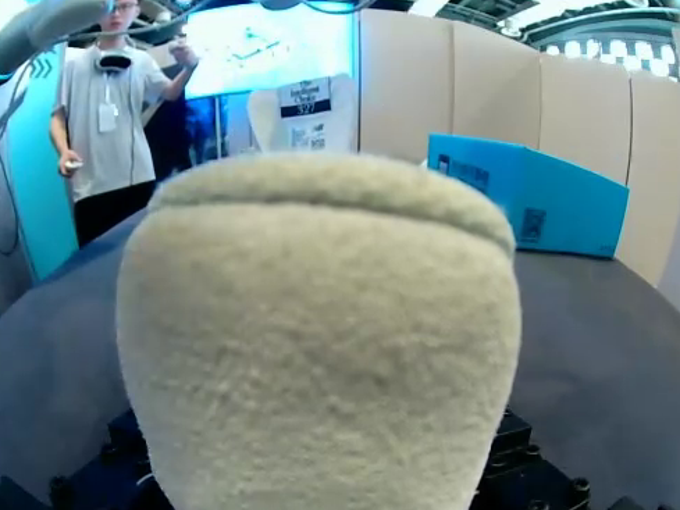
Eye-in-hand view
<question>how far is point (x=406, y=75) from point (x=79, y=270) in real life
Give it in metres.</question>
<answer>Looks like 2.04 metres.</answer>
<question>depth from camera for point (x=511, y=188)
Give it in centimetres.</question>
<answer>About 34 centimetres.</answer>
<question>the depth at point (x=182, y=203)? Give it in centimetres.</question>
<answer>It's roughly 5 centimetres from the lens.</answer>
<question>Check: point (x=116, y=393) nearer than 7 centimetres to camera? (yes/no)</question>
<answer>No</answer>
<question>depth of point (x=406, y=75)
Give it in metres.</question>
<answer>Maybe 1.68 metres.</answer>
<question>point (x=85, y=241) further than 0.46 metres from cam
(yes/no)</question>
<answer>Yes</answer>
